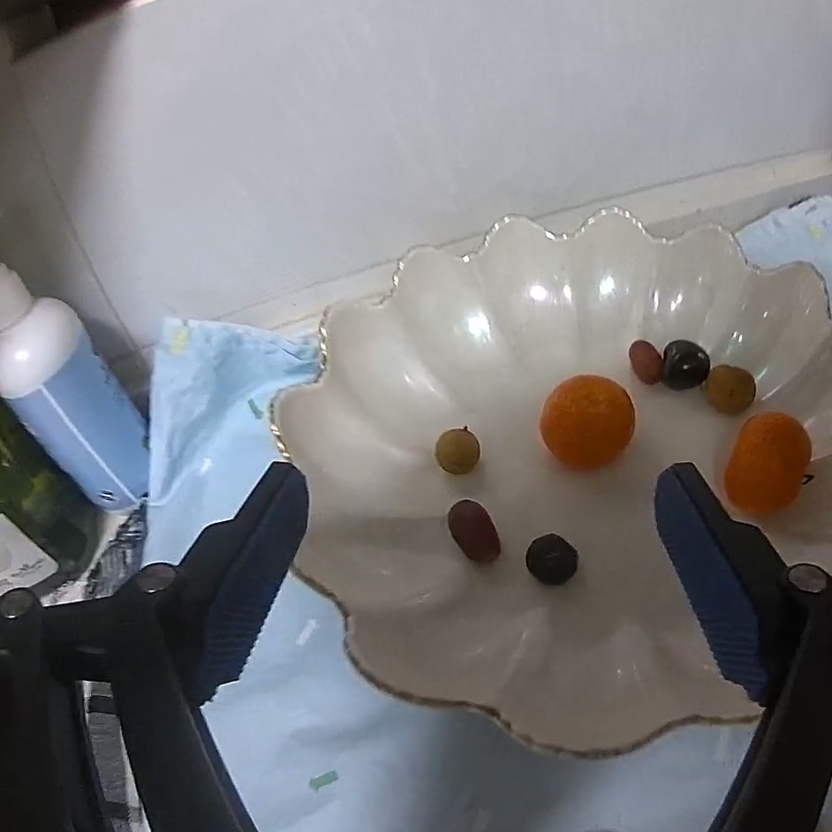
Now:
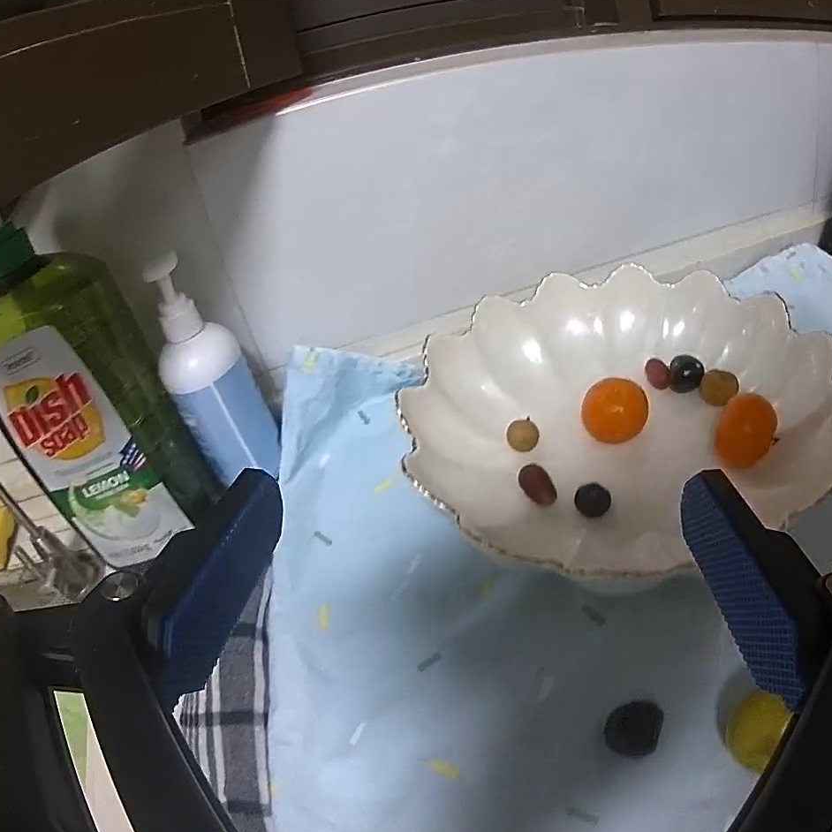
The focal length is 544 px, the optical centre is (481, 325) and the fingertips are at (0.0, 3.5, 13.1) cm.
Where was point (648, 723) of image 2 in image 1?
out of view
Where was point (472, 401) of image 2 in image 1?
[388, 399]
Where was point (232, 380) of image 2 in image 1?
[72, 376]
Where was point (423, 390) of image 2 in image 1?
[318, 386]
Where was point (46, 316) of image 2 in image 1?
out of view
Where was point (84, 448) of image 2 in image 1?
out of view
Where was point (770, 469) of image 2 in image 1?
[801, 518]
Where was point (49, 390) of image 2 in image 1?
out of view
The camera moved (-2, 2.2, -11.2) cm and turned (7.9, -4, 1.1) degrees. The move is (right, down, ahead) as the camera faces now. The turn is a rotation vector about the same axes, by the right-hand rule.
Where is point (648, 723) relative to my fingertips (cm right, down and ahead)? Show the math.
In image 1: out of view, so can't triangulate
Depth by eye ≈ 18.1 cm
Right of the camera ≈ 7.2 cm
Down from the camera ≈ 17.3 cm
Offset = (right, down, depth) - fingertips = (7.2, 17.3, 18.1) - (0.0, 3.5, 13.1) = (7.2, 13.8, 5.0) cm
Between the fingers? no
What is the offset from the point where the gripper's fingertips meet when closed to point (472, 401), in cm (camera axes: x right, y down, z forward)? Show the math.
In image 1: (388, 399)
Lens distortion: small
Without the rotation = (388, 399) rotated by (-7.9, 4, -1.1) degrees = (427, 478)
Parallax in y = 478 - 401 = 77 px
Pixels from centre = 478 - 325 = 153 px
Depth = (focal length * move down - pixels from centre * move ahead) / parallax = (544 * 2.2 - 153 * (-11.2)) / 77 = (1196.8 - (-1713.6)) / 77 = 2910.4 / 77 = 37.8 cm
Right of the camera = (x - centre x) * depth / focal length = (472 - 481) * 37.8 / 544 = -0.6 cm
Down from the camera = (y - centre y) * depth / focal length = (401 - 325) * 37.8 / 544 = 5.3 cm
Offset = (right, down, depth) - fingertips = (-0.6, 5.3, 37.8) - (0.0, 3.5, 13.1) = (-0.6, 1.8, 24.7) cm
Between the fingers? no
